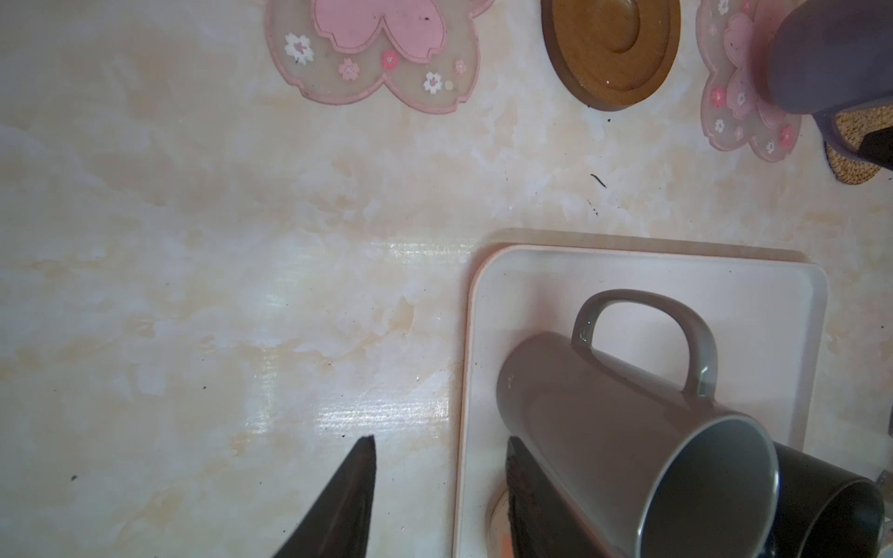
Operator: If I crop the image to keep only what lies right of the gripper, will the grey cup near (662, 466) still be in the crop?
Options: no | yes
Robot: yes
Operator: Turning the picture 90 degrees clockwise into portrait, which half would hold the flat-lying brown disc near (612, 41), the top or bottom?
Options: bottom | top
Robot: bottom
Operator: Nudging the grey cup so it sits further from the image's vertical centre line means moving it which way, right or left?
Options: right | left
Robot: right
